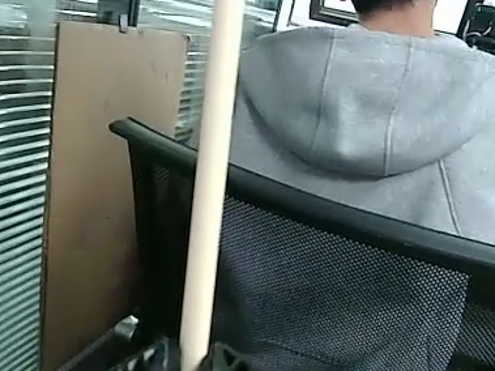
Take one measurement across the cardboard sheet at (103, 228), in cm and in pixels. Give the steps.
True size ≈ 66.6 cm
Endpoints: (92, 339), (123, 32)
Apparent size = sqrt((123 - 92)^2 + (339 - 32)^2) = 309 px
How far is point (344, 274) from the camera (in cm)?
63.4
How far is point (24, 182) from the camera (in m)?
1.00
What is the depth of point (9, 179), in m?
0.97
